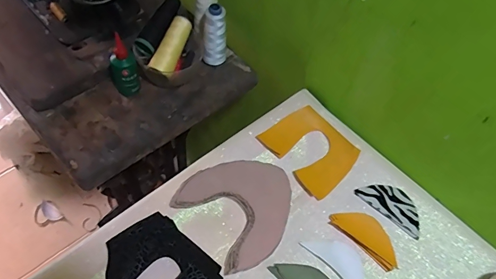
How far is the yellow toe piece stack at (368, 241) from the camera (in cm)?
57.6
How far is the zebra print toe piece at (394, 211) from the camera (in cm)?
61.2
